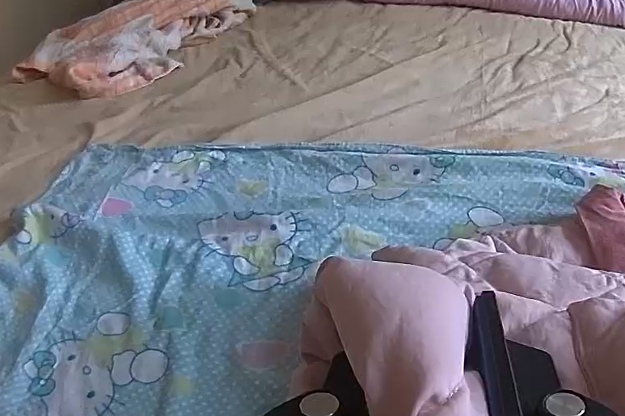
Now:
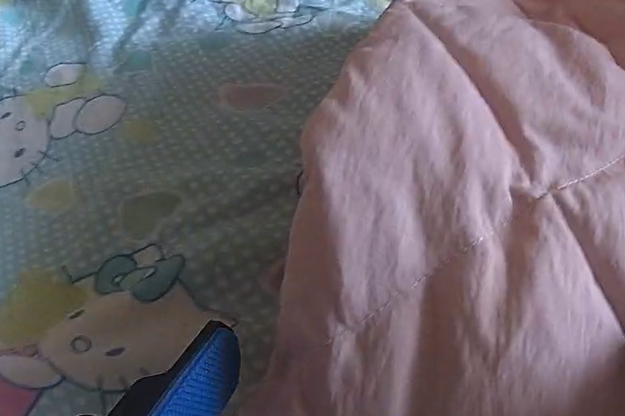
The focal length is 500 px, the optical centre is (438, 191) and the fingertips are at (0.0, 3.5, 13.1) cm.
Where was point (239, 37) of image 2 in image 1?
[248, 295]
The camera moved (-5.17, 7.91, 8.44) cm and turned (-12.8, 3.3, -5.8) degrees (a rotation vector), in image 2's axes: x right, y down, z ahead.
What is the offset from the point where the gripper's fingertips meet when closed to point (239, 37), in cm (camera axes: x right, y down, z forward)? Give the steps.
Same point in image 1: (248, 295)
Lens distortion: too large to triangulate
Depth ≈ 28.4 cm
Right of the camera ≈ -12.4 cm
Down from the camera ≈ -9.6 cm
From the fingertips = (right, down, depth) - fingertips = (-12.4, -9.6, 28.4) - (0.0, 3.5, 13.1) = (-12.4, -13.1, 15.3) cm
Between the fingers? no
